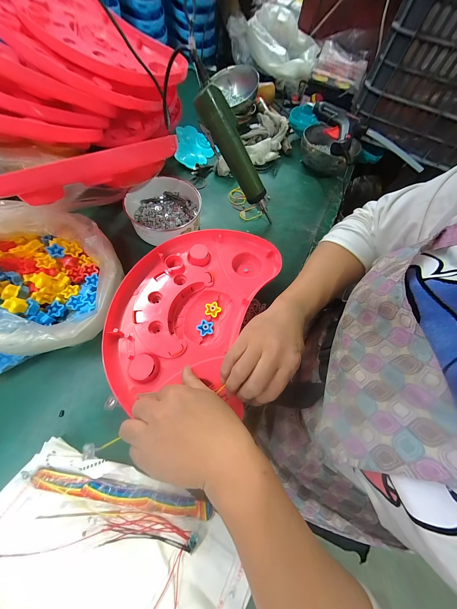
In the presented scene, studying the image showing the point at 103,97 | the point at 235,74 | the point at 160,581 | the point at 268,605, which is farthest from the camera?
the point at 235,74

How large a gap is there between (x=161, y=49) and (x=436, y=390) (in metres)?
0.678

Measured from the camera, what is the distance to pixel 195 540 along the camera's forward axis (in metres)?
0.232

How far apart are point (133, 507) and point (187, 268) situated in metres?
0.329

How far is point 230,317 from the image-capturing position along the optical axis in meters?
0.340

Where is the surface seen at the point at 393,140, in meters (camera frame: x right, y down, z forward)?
(0.407, -0.404, 0.502)

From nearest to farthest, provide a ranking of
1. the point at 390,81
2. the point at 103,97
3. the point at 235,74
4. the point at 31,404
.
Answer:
1. the point at 31,404
2. the point at 103,97
3. the point at 390,81
4. the point at 235,74

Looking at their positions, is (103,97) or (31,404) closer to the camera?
(31,404)

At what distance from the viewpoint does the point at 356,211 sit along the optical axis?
0.326 m

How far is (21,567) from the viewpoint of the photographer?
0.669 feet

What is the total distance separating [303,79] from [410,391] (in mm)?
881

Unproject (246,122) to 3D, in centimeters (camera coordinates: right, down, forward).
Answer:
(5.2, -51.5, 57.7)

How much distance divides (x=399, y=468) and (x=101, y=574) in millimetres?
311

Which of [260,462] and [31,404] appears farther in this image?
[31,404]

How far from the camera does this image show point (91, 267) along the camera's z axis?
14.19 inches

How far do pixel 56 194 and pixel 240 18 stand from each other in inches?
27.08

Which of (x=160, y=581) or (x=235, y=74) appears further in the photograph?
(x=235, y=74)

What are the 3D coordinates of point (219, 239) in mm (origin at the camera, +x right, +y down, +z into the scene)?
(-18, -124, 388)

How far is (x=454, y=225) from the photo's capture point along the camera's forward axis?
0.602 feet

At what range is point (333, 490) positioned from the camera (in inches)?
10.13

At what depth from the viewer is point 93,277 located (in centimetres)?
35.3

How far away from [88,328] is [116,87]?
0.433 meters

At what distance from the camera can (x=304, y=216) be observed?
0.498 meters
